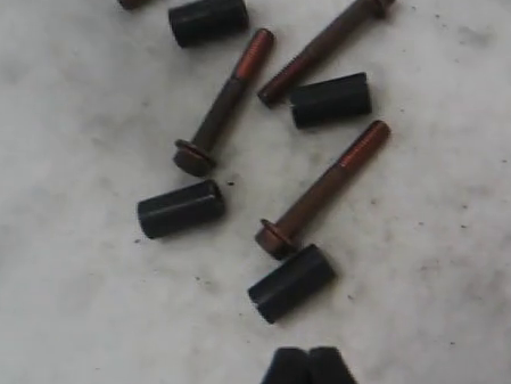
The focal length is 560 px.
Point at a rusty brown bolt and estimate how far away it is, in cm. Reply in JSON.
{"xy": [275, 238], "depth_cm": 22.9}
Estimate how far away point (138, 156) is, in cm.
26.1
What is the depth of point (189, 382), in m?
0.237
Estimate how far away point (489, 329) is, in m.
0.225
